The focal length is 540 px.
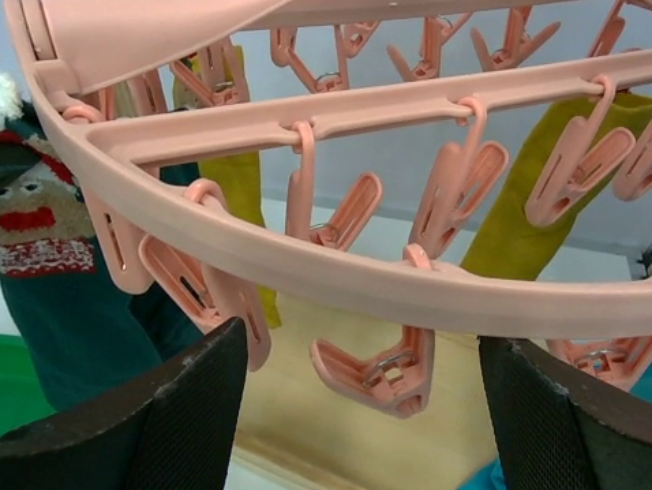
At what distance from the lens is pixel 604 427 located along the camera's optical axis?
2.79 inches

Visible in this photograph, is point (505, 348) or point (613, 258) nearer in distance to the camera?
point (505, 348)

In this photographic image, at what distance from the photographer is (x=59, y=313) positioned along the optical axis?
252 mm

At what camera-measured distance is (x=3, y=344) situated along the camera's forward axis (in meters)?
0.523

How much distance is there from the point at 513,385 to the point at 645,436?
48mm

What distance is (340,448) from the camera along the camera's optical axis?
514 millimetres

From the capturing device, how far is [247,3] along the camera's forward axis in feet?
0.583

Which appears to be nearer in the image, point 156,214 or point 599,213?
point 156,214

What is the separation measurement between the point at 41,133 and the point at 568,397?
171 millimetres

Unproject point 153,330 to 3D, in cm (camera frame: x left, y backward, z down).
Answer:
(9.0, -28.5, 4.5)

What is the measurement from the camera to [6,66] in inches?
28.01

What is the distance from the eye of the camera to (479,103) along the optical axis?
0.176 meters

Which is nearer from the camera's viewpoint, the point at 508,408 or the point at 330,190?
the point at 508,408

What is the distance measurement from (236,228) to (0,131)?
0.364 feet

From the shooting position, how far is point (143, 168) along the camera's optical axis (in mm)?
144

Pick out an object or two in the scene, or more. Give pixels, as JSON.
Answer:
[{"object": "mustard sock", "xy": [513, 238]}]

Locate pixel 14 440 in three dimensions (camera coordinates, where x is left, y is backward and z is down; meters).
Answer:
(0.042, -0.074, 0.027)

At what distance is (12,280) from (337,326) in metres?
0.402
